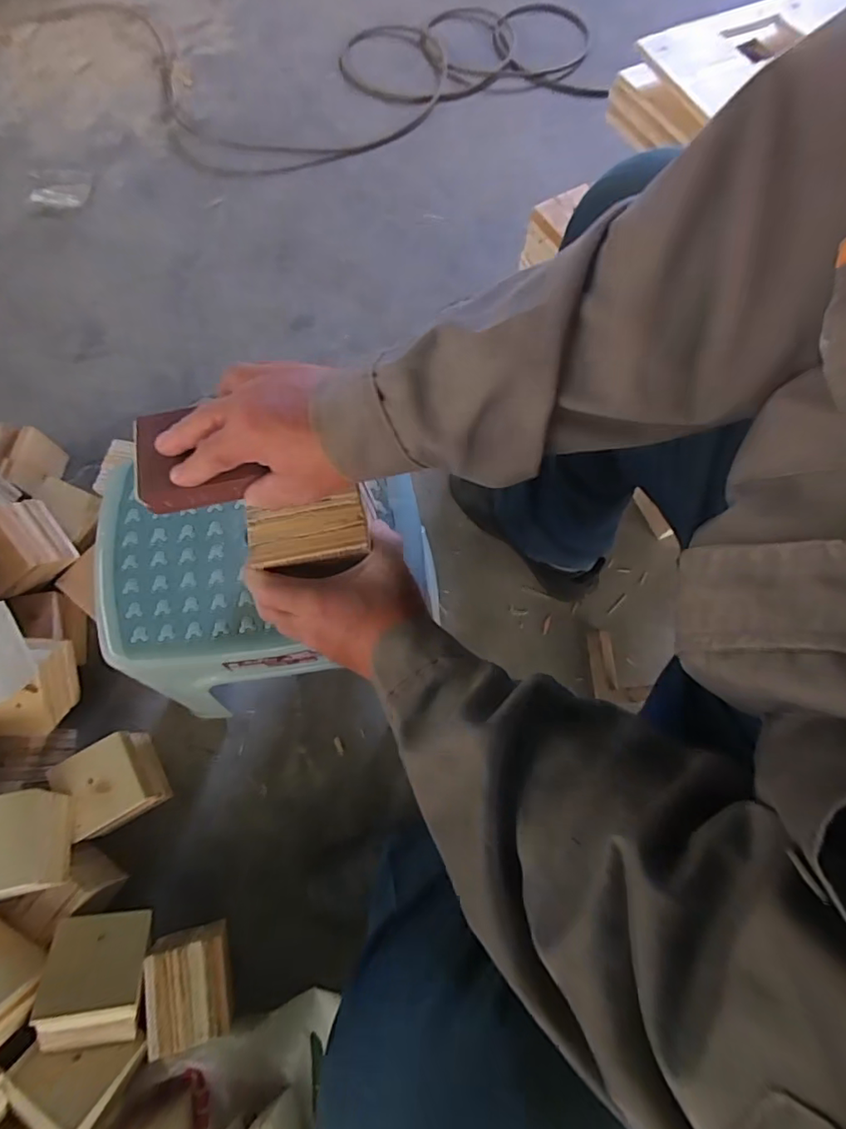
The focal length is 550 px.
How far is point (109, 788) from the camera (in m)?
0.655
